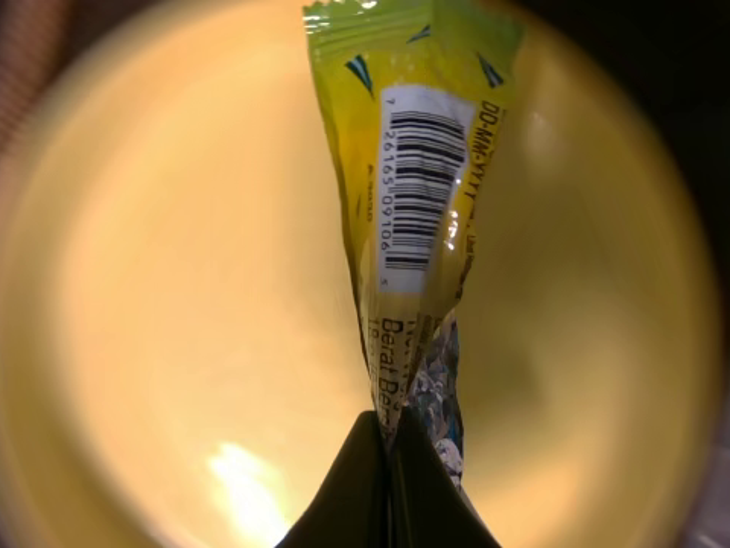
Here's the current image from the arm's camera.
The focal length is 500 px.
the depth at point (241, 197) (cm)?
15.6 centimeters
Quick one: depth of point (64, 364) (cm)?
15.2 centimeters
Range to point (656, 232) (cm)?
14.0 centimeters
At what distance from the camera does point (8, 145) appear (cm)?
16.4 centimeters
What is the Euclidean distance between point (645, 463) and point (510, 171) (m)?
0.093 meters
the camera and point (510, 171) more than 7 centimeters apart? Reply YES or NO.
YES
